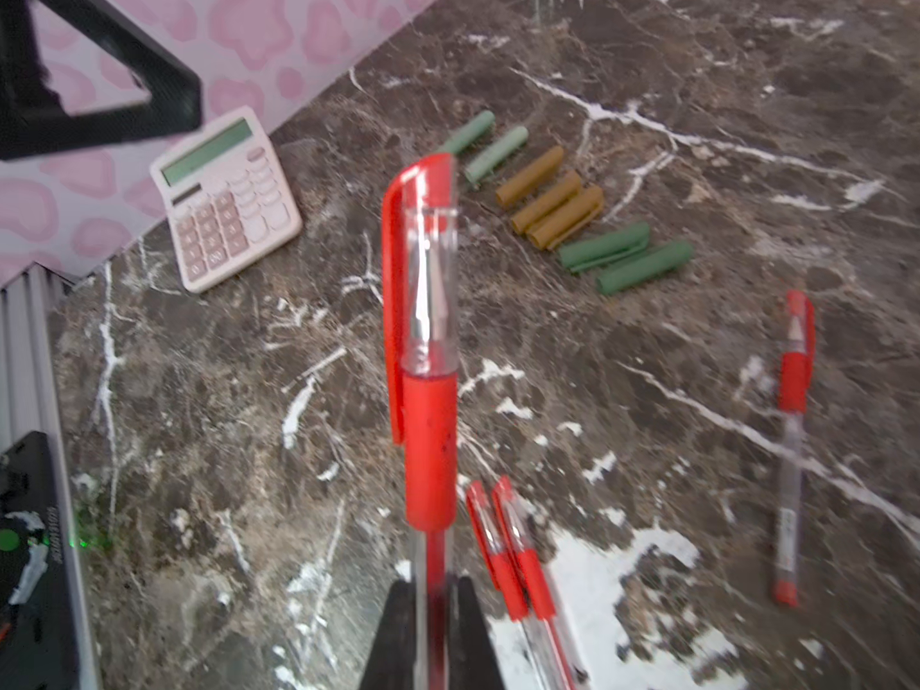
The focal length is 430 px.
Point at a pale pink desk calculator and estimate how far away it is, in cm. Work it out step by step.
Location: (226, 196)
Opposite edges: (169, 227), (282, 167)
Apparent size = sqrt((282 - 169)^2 + (227 - 167)^2) = 128 px
True size ≈ 12.0 cm
Depth = focal length * true size / apparent size = 430 * 12.0 / 128 = 40.3 cm
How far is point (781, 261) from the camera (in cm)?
25.9
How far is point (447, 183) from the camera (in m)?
0.076
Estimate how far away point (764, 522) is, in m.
0.210
